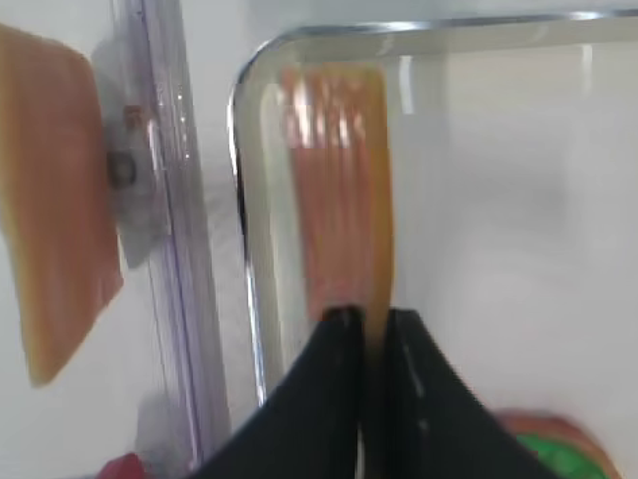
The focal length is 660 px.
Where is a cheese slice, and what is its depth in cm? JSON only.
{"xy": [43, 138], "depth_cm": 15.8}
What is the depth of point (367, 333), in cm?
11.1
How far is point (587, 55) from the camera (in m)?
0.261
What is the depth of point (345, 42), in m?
0.232
